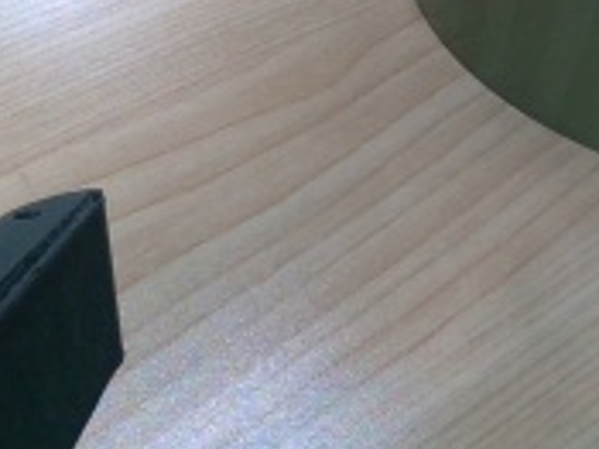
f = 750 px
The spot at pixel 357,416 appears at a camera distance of 134 millimetres.
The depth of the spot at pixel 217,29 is 199 millimetres.
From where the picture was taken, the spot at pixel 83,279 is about 97 millimetres away.
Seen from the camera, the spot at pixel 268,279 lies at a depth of 152 millimetres.
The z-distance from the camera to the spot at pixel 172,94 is 184 millimetres.
